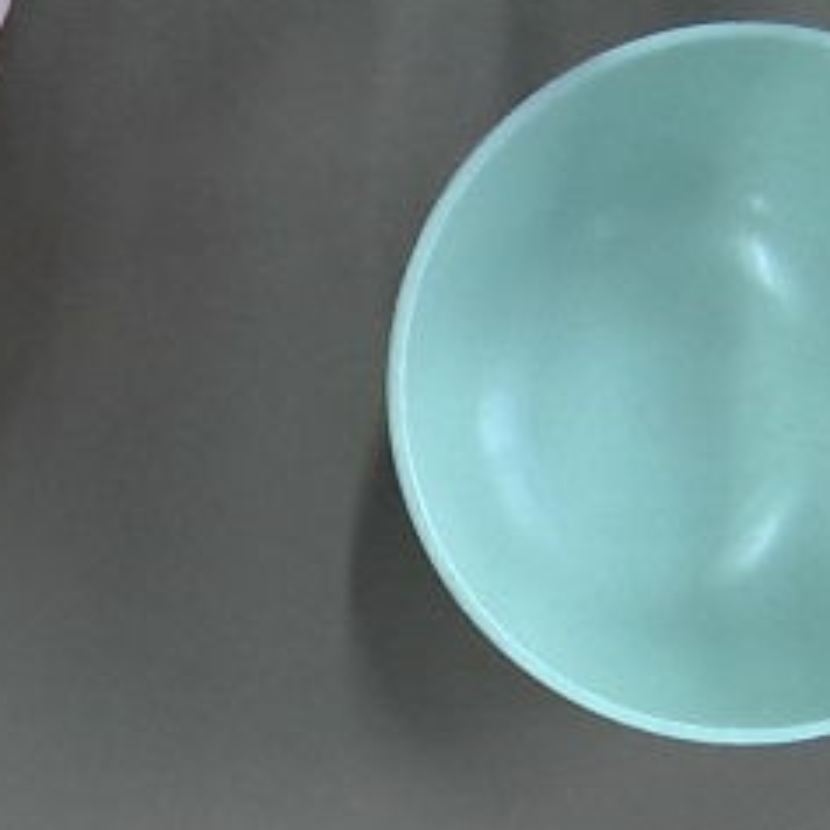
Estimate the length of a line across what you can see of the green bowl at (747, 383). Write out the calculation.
Real size ≈ 13.5 cm
Edges: (744, 26), (744, 740)
Size in the image = 740 − 26 = 714 px
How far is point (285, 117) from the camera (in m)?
0.355
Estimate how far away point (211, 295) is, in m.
0.356
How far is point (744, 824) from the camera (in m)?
0.362
